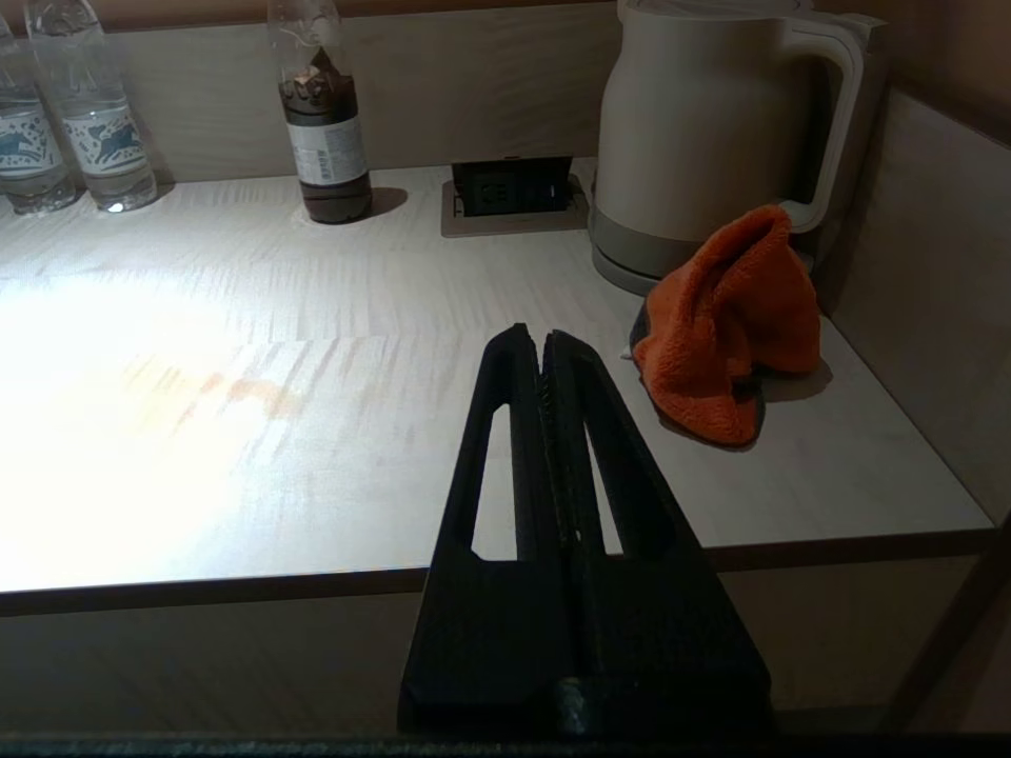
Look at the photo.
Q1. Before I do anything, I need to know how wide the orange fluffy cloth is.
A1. ~0.107 m

